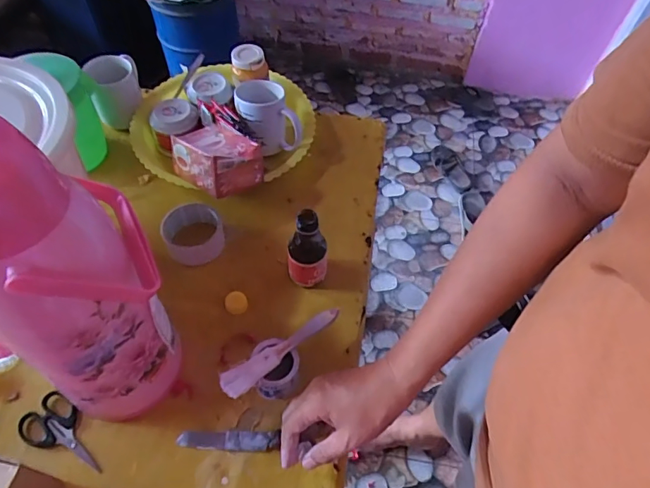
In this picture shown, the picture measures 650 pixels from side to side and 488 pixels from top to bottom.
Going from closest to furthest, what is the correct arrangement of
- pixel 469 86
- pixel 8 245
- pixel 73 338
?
pixel 8 245 < pixel 73 338 < pixel 469 86

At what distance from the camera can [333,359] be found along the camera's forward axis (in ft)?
1.997

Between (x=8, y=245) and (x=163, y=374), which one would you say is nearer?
(x=8, y=245)

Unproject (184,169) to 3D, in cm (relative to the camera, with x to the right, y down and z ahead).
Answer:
(-21.2, -11.2, 70.7)

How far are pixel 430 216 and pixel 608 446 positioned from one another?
4.720ft

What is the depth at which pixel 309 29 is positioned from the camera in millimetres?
2042

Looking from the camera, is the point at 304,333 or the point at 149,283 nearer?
the point at 149,283

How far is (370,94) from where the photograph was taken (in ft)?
6.714

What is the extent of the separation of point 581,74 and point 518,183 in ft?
6.301

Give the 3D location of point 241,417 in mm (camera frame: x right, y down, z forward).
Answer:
(-102, 210, 571)

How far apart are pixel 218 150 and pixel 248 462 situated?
422 mm

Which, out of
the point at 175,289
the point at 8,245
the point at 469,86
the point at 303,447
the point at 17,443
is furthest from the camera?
the point at 469,86

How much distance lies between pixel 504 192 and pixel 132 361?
0.393 metres

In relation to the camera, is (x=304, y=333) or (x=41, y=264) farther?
(x=304, y=333)

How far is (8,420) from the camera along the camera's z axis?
556 millimetres

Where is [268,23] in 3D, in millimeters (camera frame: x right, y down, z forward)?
(-244, -961, 2048)

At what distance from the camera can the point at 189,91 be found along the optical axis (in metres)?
0.823

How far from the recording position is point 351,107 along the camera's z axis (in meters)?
1.972

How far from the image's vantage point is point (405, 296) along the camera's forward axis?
1.487 m

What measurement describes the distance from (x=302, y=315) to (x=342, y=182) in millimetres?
253

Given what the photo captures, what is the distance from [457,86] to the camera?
6.633 feet

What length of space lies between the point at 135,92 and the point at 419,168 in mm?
1188

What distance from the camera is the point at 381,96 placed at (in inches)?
80.49
